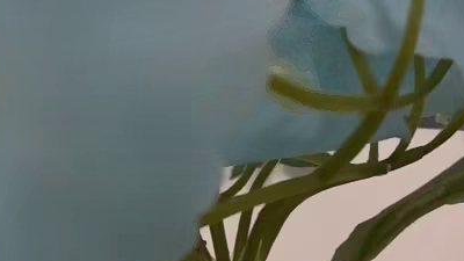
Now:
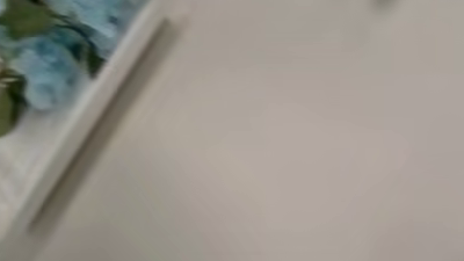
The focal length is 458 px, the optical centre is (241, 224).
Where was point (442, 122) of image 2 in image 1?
out of view
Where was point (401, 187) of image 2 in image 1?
out of view
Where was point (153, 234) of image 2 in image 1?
out of view
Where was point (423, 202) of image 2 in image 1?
out of view
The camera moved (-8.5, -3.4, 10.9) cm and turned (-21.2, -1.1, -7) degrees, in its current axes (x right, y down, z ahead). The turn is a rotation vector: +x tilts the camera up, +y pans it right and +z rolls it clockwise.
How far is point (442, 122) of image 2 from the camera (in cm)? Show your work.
Same point in image 1: out of view, so can't triangulate
Estimated depth ≈ 32.7 cm
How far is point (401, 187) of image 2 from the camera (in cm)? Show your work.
Same point in image 1: out of view, so can't triangulate
Estimated depth ≈ 33.0 cm
